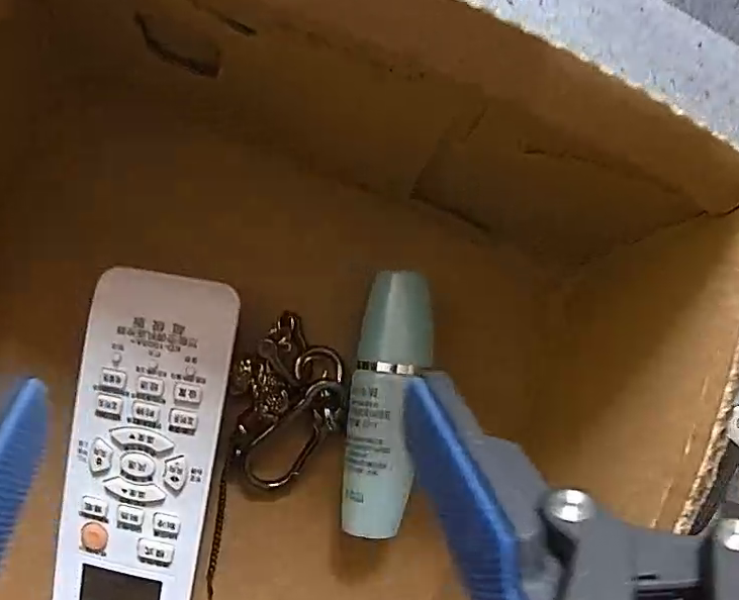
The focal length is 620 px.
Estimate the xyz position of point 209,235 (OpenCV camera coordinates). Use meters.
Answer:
(-0.057, -0.023, 0.215)

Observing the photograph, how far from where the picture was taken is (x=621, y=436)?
0.153 meters

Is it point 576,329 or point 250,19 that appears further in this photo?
point 576,329

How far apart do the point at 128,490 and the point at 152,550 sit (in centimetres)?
2.2

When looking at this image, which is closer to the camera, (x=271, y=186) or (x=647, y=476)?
(x=647, y=476)

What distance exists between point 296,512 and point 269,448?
0.025 meters

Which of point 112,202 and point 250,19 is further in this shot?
point 112,202

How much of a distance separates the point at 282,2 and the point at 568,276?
0.487ft

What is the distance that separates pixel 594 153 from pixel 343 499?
0.427ft

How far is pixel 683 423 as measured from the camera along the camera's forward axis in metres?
0.129

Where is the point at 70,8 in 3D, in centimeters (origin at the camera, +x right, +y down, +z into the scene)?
(-9.1, -9.1, 16.3)

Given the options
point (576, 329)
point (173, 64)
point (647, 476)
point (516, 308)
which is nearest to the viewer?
point (647, 476)

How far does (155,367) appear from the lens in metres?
0.186

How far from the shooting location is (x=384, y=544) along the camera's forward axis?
0.214 m

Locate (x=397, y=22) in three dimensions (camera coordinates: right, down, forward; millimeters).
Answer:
(8, -61, 128)

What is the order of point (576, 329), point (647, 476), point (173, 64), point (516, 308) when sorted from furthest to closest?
point (516, 308), point (576, 329), point (173, 64), point (647, 476)

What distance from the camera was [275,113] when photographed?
0.632 feet

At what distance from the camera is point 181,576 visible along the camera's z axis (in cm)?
18.6

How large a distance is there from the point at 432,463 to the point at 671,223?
108mm

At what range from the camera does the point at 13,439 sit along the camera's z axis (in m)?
0.086

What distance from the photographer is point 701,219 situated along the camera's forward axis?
5.96 inches

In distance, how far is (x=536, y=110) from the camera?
0.139 meters

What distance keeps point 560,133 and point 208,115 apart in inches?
4.97
